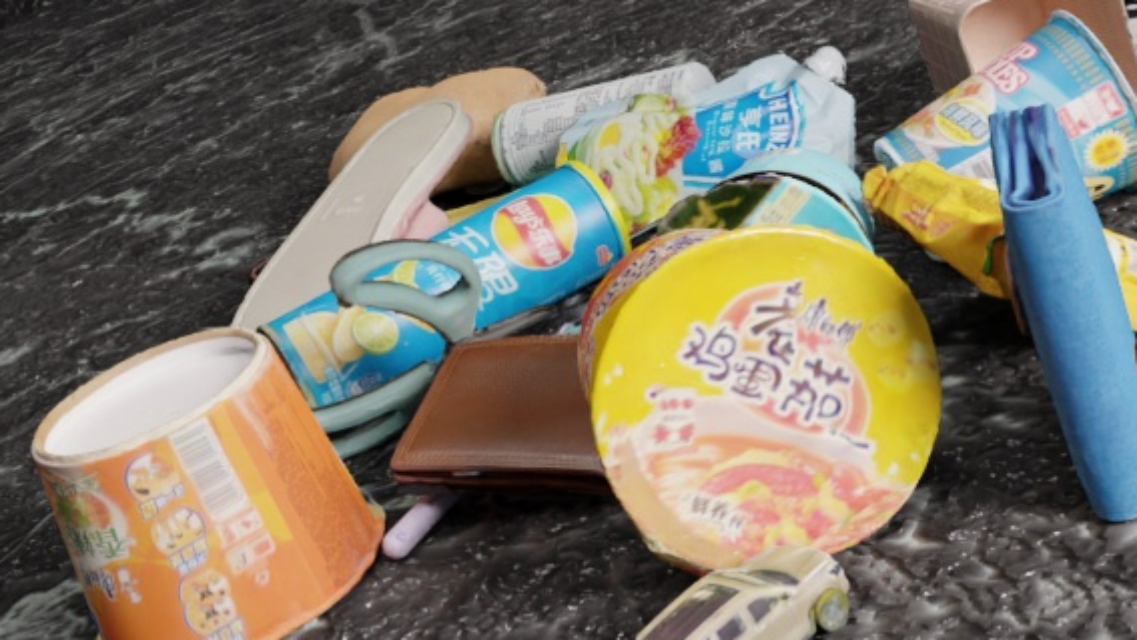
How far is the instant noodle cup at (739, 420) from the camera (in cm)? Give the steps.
Opposite edges: (586, 395), (942, 395)
Real span across the line of sight: about 14.6 cm
Apparent span = 942 - 586 = 356 px
Focal length: about 1840 px
Distance from the camera = focal length * real span / apparent span = 1840 * 14.6 / 356 = 75.5 cm
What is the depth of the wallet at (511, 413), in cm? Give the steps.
Opposite edges: (390, 465), (602, 465)
Real span across the line of sight: about 10.0 cm
Apparent span = 602 - 390 = 212 px
Distance from the camera = focal length * real span / apparent span = 1840 * 10.0 / 212 = 86.8 cm
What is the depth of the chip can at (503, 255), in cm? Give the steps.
Opposite edges: (284, 358), (612, 205)
Real span across the line of sight: about 20.6 cm
Apparent span = sqrt((612 - 284)^2 + (358 - 205)^2) = 362 px
Distance from the camera = focal length * real span / apparent span = 1840 * 20.6 / 362 = 104.7 cm
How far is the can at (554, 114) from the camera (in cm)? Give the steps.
Opposite edges: (497, 167), (701, 63)
Real span across the line of sight: about 14.8 cm
Apparent span = sqrt((701 - 497)^2 + (167 - 63)^2) = 229 px
Distance from the camera = focal length * real span / apparent span = 1840 * 14.8 / 229 = 118.9 cm
